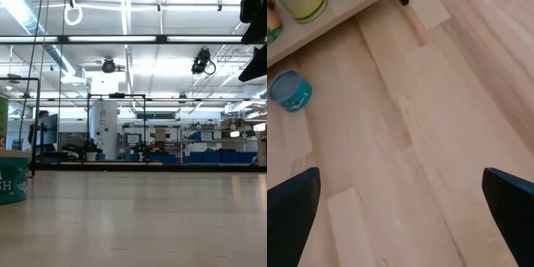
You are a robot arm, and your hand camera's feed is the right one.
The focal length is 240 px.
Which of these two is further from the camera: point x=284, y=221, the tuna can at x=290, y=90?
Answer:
The tuna can at x=290, y=90 is further.
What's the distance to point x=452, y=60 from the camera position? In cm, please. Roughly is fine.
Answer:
34 centimeters from the camera.
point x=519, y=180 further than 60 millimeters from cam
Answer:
yes
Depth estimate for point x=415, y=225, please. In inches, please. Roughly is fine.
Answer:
It's 11 inches away.
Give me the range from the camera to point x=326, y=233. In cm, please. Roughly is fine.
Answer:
Its depth is about 29 centimeters.
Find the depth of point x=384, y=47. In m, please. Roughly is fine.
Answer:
Looks like 0.39 meters.
